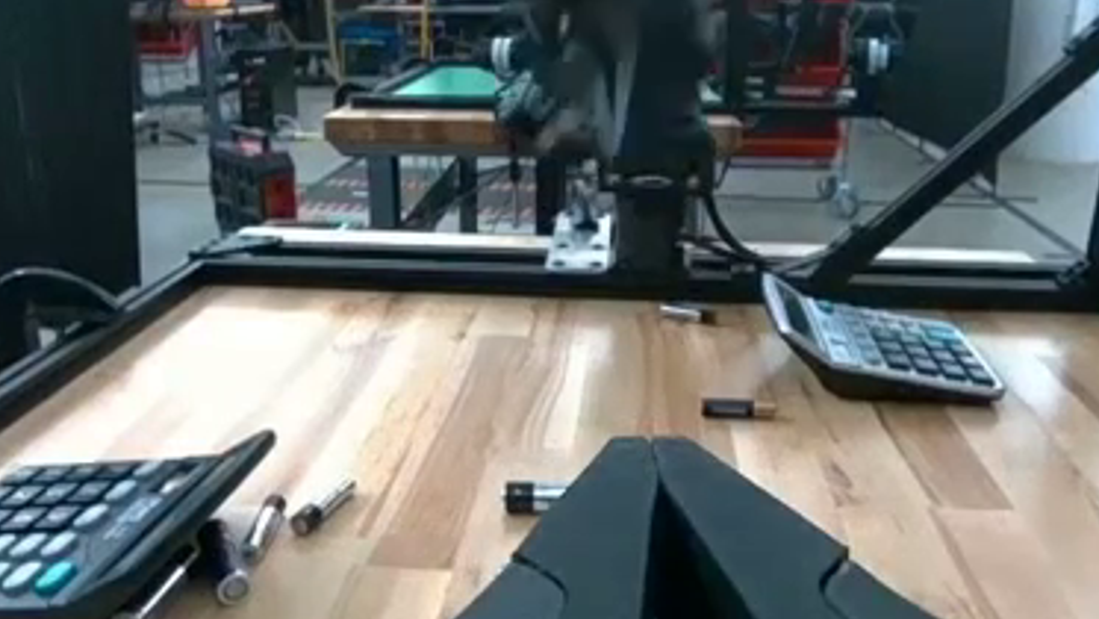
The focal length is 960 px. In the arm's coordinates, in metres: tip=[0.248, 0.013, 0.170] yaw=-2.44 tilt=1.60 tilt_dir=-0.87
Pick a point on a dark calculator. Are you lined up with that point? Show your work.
Dark calculator: at (25, 570)
Going straight down, the gripper lands: below the picture
Gap right in the picture ≈ -0.223 m
Gap up in the picture ≈ 0.216 m
Picture right, in the arm's axes = (cos(yaw), sin(yaw)) = (cos(-2.44), sin(-2.44)) = (-0.764, -0.645)
Picture up, in the arm's axes = (-sin(yaw), cos(yaw)) = (0.645, -0.764)
Move = gap right × picture right + gap up × picture up = -0.223 × (-0.764, -0.645) + 0.216 × (0.645, -0.764) = (0.310, -0.021) m
Goal = tip + move = (0.248, 0.013) + (0.310, -0.021) = (0.558, -0.008) m
Distance to move = √(0.310² + (-0.021)²) = 0.311 m
Lined up (within 0.02 m)? 0.311 ≥ 0.02, so no
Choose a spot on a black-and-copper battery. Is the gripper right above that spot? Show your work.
Black-and-copper battery: at (522, 496)
Going straight down, the gripper lands: below the picture
Gap right in the picture ≈ -0.037 m
Gap up in the picture ≈ 0.314 m
Picture right, in the arm's axes = (cos(yaw), sin(yaw)) = (cos(-2.44), sin(-2.44)) = (-0.764, -0.645)
Picture up, in the arm's axes = (-sin(yaw), cos(yaw)) = (0.645, -0.764)
Move = gap right × picture right + gap up × picture up = -0.037 × (-0.764, -0.645) + 0.314 × (0.645, -0.764) = (0.231, -0.216) m
Goal = tip + move = (0.248, 0.013) + (0.231, -0.216) = (0.479, -0.203) m
Distance to move = √(0.231² + (-0.216)²) = 0.316 m
Lined up (within 0.02 m)? 0.316 ≥ 0.02, so no
